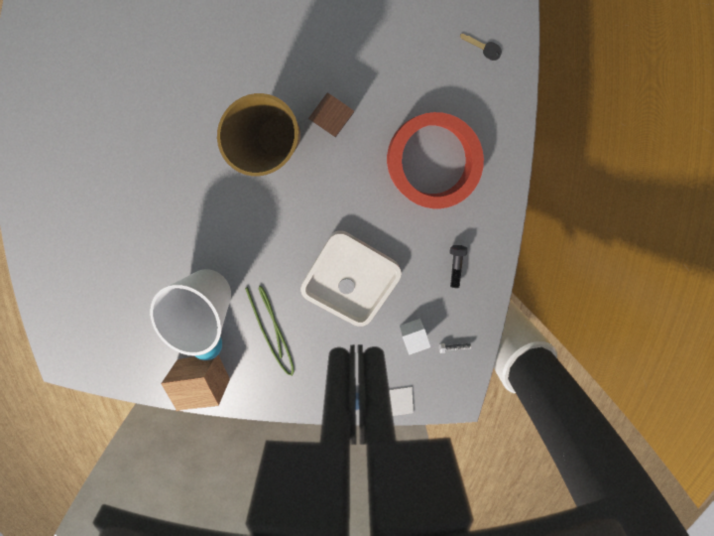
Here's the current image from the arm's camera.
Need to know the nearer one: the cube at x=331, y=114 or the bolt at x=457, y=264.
cube
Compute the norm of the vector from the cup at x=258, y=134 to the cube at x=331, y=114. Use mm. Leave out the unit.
86
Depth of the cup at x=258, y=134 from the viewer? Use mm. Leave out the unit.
362
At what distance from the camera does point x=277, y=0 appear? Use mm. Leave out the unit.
316
